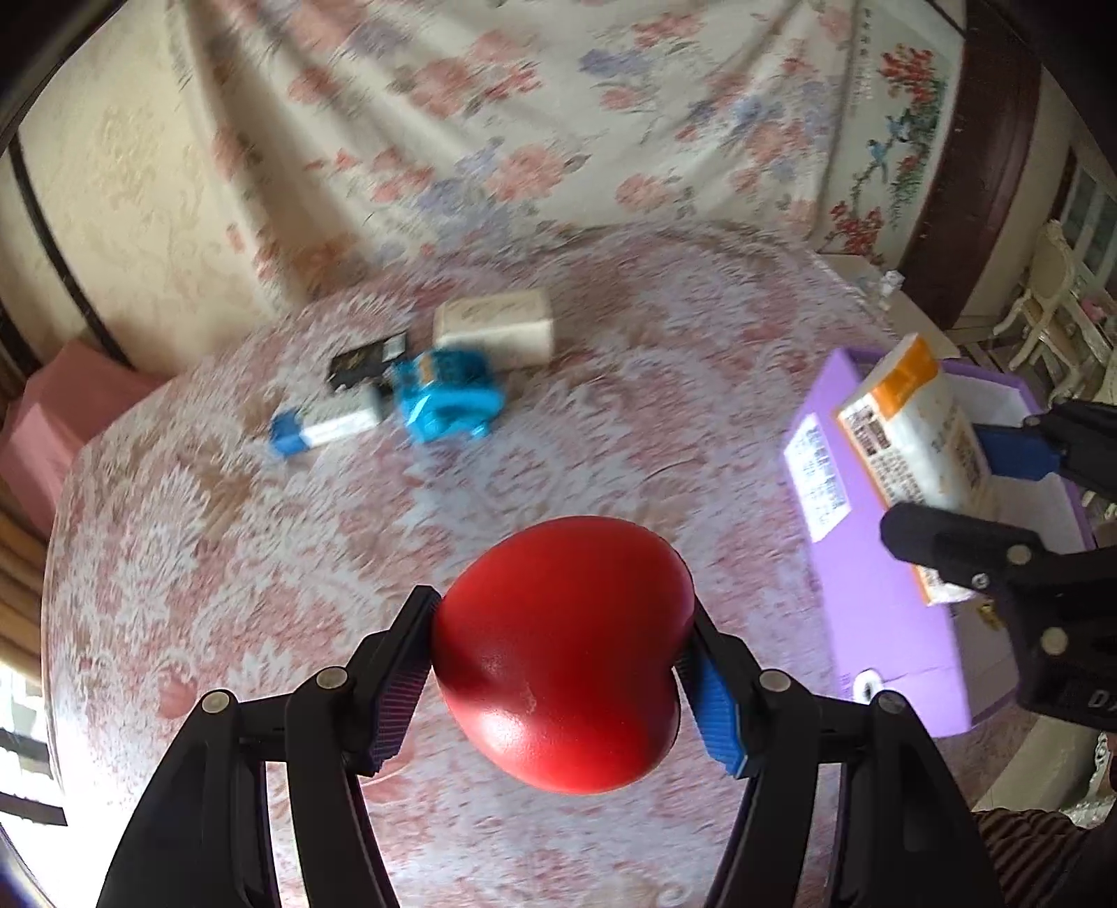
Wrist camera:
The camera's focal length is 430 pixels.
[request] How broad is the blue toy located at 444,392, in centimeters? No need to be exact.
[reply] about 8 centimeters
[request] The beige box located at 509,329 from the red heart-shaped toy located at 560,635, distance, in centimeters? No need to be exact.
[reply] about 30 centimeters
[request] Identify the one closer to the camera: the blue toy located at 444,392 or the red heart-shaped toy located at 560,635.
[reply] the red heart-shaped toy
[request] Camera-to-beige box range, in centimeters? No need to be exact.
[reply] about 34 centimeters
